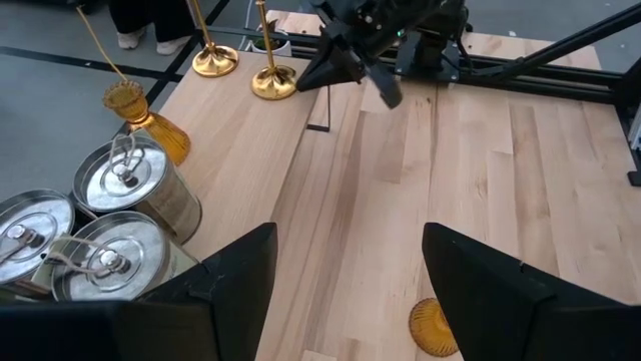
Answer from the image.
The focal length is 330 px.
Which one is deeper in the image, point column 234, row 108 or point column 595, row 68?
Point column 595, row 68 is more distant.
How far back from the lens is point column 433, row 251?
Estimated at 0.097 meters.
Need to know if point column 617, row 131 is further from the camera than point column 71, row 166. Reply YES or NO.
NO
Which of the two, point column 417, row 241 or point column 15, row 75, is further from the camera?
That would be point column 15, row 75.
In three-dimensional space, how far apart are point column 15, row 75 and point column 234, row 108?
About 2.456 meters apart.
